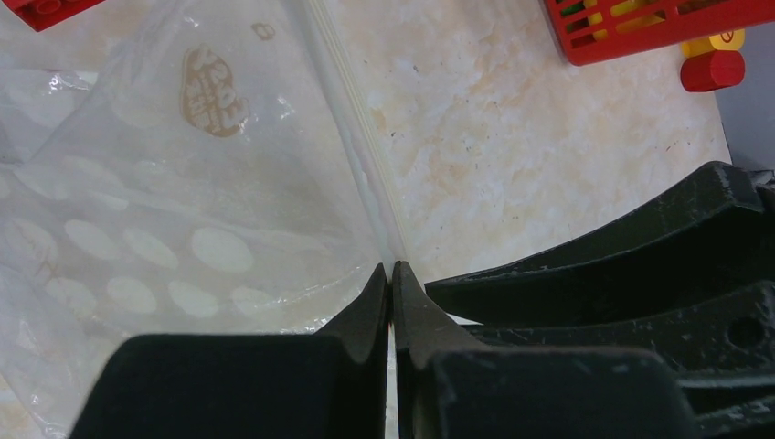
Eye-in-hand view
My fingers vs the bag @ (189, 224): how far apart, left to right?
Left 5.6 inches
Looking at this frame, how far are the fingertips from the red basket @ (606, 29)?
12.4 inches
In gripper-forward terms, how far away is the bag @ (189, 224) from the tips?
3.6 inches
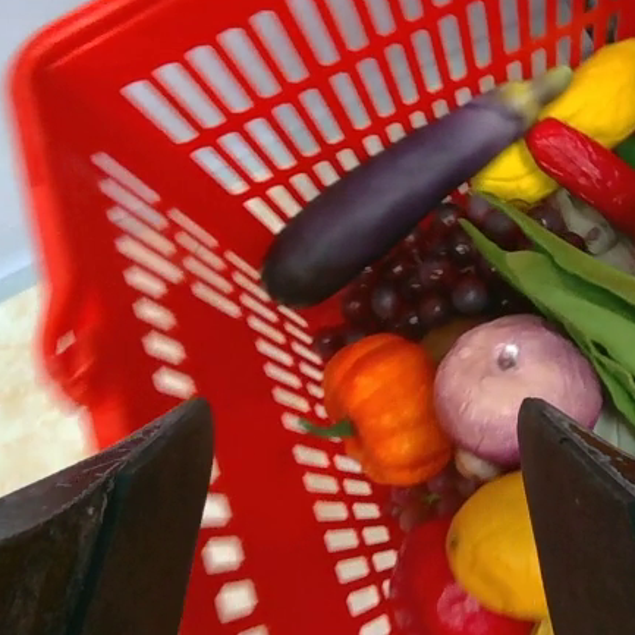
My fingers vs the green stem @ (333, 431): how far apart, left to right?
Left 0.9 inches
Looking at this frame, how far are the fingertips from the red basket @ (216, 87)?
8.2 inches
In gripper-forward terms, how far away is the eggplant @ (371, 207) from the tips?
7.6 inches
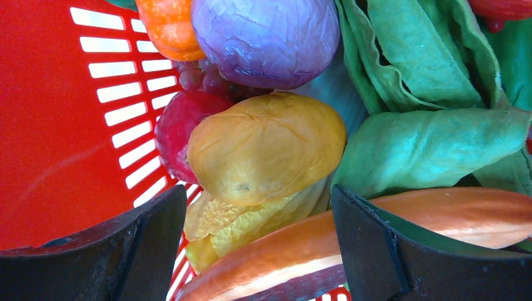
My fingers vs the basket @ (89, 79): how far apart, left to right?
Left 3.9 inches
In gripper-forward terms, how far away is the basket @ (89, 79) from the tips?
2.1 inches
